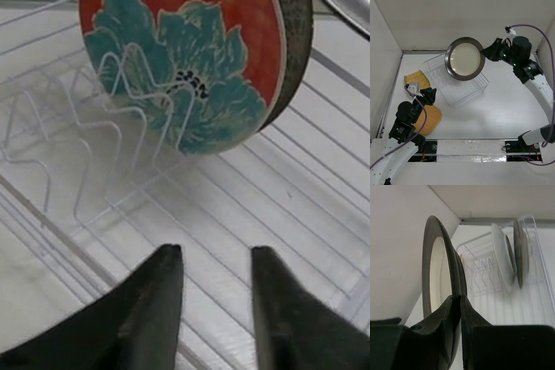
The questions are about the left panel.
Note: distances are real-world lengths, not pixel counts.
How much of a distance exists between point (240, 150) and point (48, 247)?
0.221m

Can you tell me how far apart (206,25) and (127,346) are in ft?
1.283

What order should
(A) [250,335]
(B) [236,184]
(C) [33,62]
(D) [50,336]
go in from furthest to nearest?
(C) [33,62] → (B) [236,184] → (A) [250,335] → (D) [50,336]

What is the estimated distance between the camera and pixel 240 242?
1.614ft

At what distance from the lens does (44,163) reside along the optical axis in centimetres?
50.7

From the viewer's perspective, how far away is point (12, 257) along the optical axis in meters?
0.440

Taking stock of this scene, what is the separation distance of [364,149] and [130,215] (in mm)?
287

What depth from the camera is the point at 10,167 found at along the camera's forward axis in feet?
1.628

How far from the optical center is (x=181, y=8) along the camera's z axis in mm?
452

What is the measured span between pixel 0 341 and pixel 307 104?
41.9cm

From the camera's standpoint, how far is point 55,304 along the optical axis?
1.383 feet

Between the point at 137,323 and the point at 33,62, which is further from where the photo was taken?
the point at 33,62

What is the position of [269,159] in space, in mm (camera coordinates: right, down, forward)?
(88, -27, 569)

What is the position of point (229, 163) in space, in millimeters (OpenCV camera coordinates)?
(45, -22, 555)

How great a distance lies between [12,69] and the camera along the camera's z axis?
1.894 feet

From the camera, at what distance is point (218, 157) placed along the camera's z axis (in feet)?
1.824

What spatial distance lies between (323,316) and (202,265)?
0.381 metres

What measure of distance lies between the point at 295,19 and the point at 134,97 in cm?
18.4

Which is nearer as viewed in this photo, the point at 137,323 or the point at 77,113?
the point at 137,323

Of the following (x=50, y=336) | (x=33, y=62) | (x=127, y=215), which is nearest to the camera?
(x=50, y=336)

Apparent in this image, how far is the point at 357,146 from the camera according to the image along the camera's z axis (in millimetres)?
612

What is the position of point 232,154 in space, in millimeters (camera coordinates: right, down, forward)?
(49, -31, 563)

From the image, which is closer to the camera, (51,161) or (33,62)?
(51,161)
